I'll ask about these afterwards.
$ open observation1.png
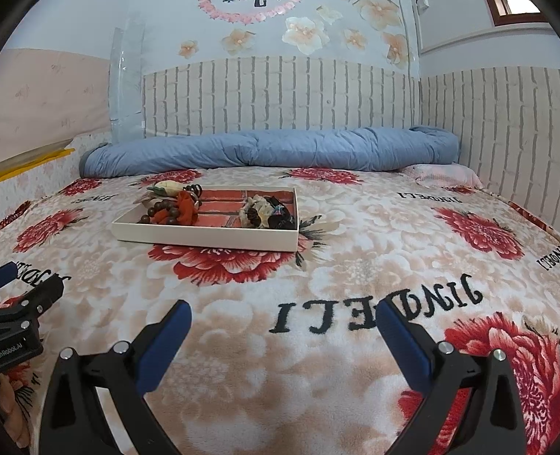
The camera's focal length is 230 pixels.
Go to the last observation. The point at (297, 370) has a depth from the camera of 15.4 centimeters.
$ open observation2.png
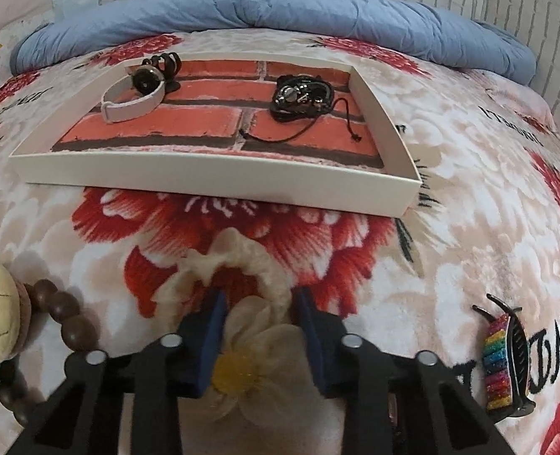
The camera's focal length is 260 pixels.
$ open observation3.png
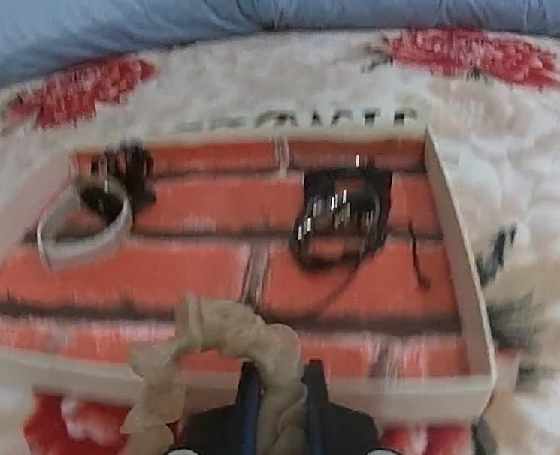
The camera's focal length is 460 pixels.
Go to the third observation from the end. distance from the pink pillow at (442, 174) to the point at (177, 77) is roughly 155.3 centimeters
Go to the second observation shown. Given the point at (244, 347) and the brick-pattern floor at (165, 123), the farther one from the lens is the brick-pattern floor at (165, 123).
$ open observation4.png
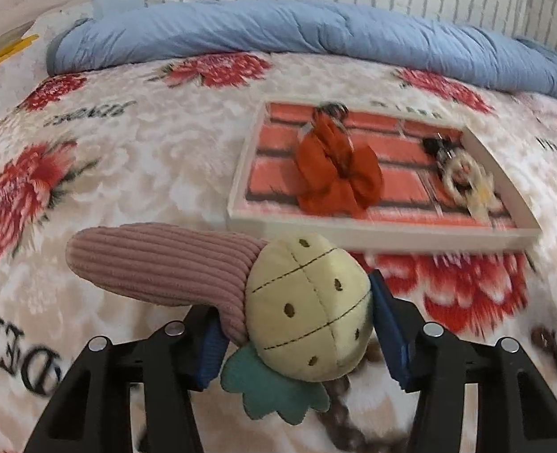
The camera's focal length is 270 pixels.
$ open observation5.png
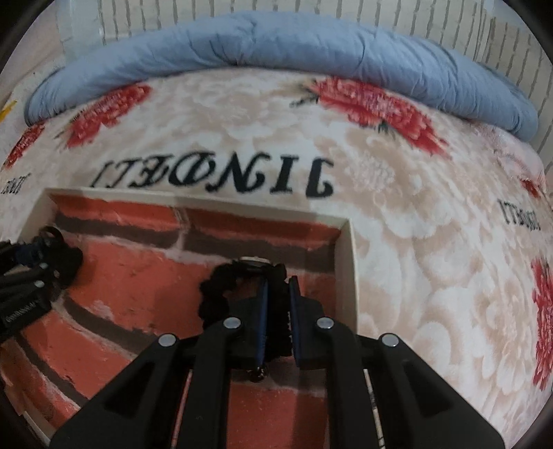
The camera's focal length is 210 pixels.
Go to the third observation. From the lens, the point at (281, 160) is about 38.6 centimeters away.
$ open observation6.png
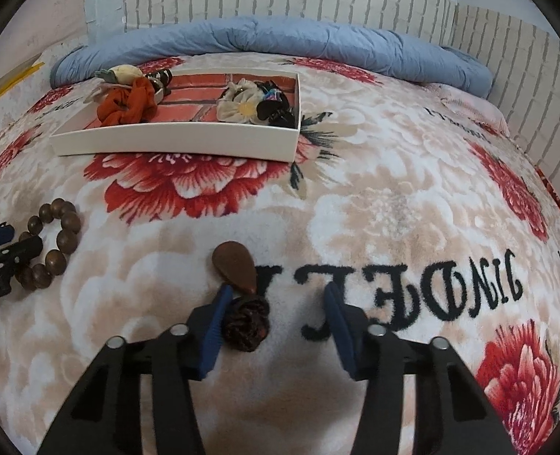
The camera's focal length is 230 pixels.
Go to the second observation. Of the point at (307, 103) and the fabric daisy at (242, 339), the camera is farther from the point at (307, 103).
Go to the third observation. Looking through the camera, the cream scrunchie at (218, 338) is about 11.7 centimeters away.
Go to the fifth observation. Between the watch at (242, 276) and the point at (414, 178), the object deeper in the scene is the point at (414, 178).
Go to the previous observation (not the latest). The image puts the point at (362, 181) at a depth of 19.5 centimeters.
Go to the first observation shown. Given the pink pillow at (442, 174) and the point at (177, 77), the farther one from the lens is the point at (177, 77).
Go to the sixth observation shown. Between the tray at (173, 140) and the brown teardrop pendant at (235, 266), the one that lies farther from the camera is the tray.
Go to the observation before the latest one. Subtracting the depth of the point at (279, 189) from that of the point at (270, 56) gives 16.6 centimeters.
